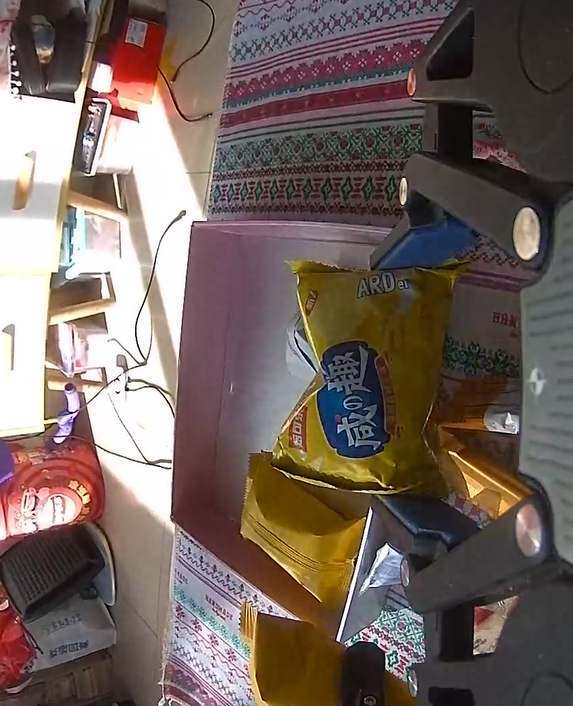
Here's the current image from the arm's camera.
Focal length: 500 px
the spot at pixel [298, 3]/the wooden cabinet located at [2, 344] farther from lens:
the wooden cabinet located at [2, 344]
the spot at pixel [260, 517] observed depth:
13 inches
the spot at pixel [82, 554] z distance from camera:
51 inches
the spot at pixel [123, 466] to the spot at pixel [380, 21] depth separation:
37 inches
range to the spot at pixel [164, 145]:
42 inches
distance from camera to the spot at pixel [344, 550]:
11 inches
